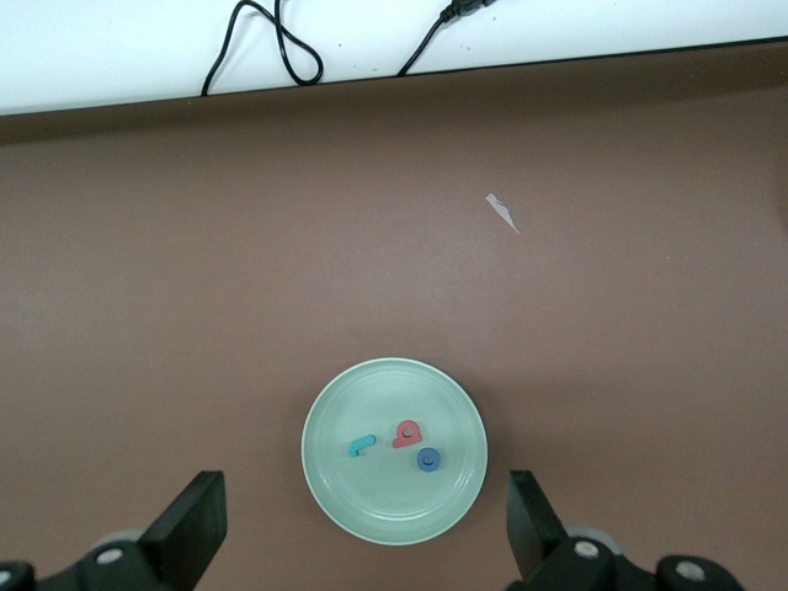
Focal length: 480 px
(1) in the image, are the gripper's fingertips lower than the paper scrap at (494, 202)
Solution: Yes.
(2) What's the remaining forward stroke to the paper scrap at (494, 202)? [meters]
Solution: Roughly 0.376 meters.
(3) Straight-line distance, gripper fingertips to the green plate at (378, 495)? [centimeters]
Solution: 38.8 centimeters.
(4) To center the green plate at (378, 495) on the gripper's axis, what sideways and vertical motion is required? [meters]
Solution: Move 0.011 meters left and 0.182 meters down.
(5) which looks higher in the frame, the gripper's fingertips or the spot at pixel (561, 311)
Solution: The spot at pixel (561, 311) is higher in the frame.
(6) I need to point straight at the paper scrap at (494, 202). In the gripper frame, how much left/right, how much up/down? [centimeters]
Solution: The gripper should go 11.6 centimeters right and 13.8 centimeters up.
